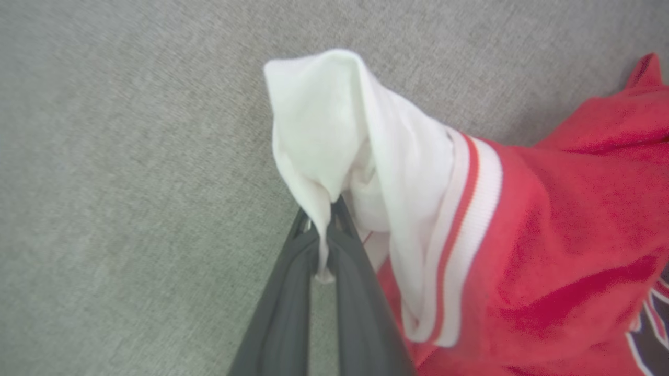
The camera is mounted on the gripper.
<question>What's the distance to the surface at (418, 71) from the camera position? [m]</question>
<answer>0.120 meters.</answer>
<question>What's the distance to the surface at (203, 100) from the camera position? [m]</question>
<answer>0.118 meters.</answer>
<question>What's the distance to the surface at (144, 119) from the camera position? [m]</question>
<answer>0.119 meters.</answer>
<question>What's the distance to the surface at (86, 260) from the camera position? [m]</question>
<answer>0.117 meters.</answer>
